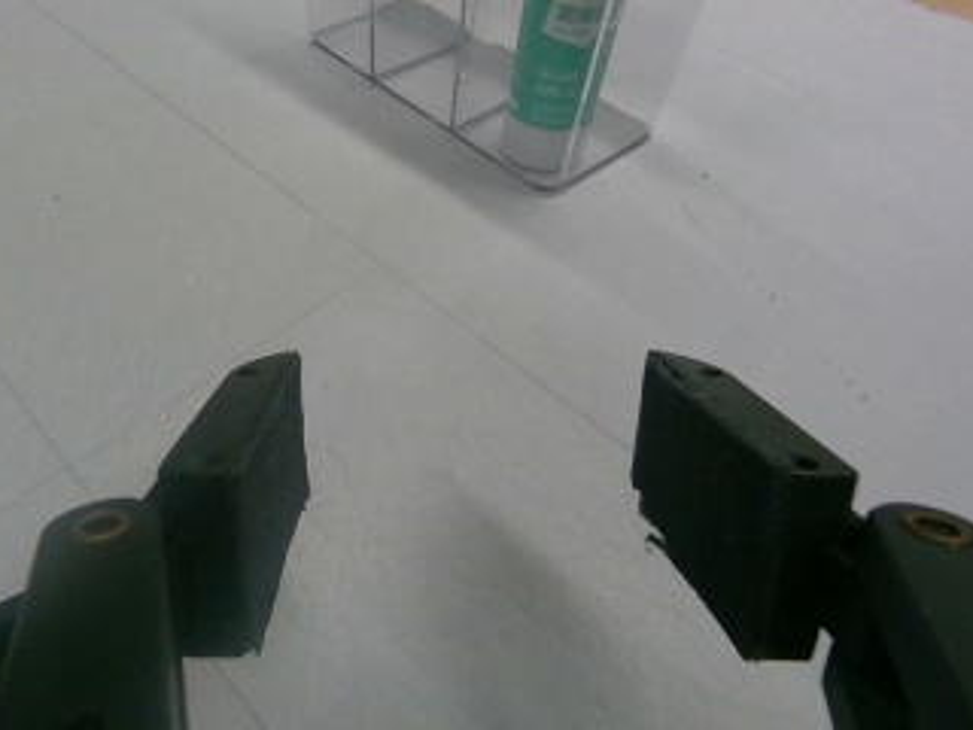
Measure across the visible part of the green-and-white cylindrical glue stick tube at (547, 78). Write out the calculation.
Physical span ≈ 2.5 cm
Opposite edges: (516, 71), (596, 89)
Apparent span = √((596 - 516)² + (89 - 71)²) = 82 px
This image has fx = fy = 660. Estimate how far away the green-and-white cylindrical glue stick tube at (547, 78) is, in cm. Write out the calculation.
Depth = focal length × physical span / apparent span = 660 × 2.5 / 82 = 20.1 cm
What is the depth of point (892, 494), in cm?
14.8
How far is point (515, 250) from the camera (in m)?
0.191
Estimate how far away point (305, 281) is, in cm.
18.0
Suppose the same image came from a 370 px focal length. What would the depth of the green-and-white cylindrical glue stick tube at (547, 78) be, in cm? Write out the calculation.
Depth = focal length × physical span / apparent span = 370 × 2.5 / 82 = 11.3 cm
